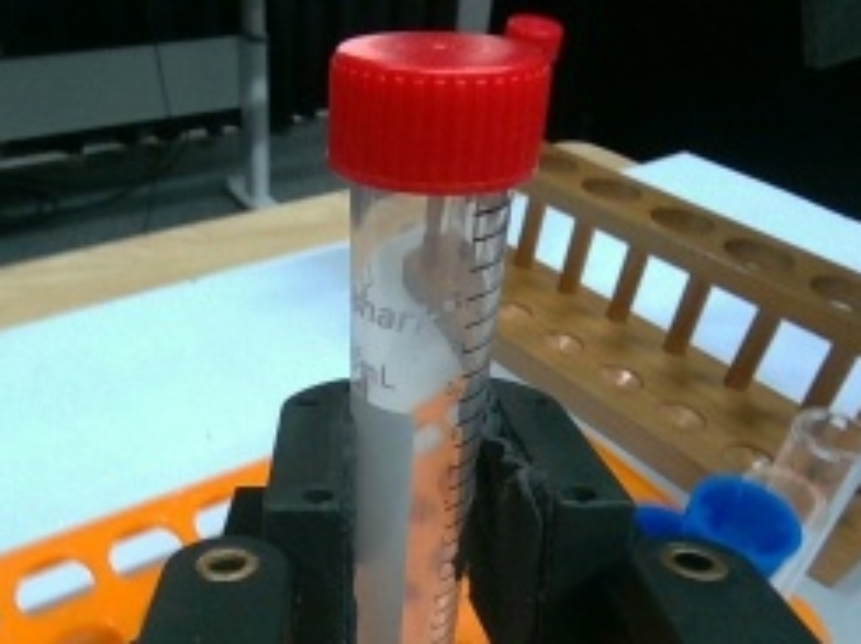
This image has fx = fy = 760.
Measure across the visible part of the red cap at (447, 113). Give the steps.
True size ≈ 1.8 cm
Opposite edges: (330, 113), (544, 113)
Size in pixels = 544 − 330 = 214 px
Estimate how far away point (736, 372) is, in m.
0.304
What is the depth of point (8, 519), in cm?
25.4
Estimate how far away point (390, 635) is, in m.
0.097
